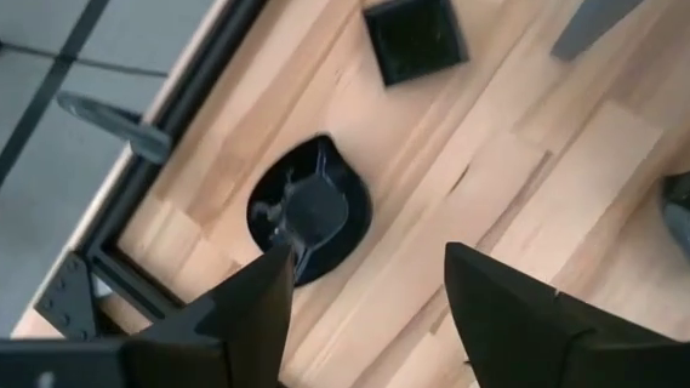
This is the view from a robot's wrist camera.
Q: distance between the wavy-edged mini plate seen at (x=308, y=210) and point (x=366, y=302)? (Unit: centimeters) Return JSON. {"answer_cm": 8.4}
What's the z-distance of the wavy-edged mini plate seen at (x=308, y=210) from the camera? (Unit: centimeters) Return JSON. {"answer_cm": 28.4}
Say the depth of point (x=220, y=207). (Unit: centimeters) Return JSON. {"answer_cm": 31.7}
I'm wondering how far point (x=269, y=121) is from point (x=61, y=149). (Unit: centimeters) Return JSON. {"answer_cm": 123.2}
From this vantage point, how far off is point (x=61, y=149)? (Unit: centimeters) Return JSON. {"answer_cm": 121.1}
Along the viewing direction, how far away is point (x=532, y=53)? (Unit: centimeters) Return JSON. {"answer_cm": 28.2}
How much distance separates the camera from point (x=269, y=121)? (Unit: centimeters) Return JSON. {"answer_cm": 31.2}
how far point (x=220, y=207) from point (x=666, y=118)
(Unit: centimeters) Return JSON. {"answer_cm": 32.8}
